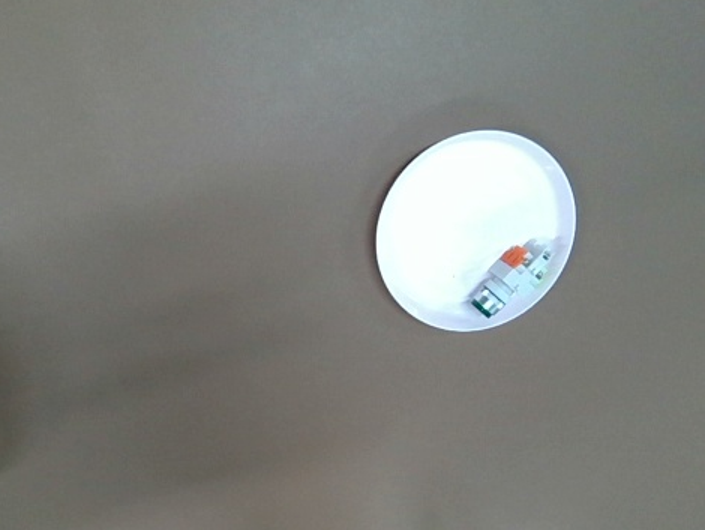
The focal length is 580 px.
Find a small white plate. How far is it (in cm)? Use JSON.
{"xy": [486, 191], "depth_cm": 53.2}
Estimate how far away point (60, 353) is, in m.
0.583
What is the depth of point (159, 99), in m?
0.500
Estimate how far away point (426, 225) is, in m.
0.542
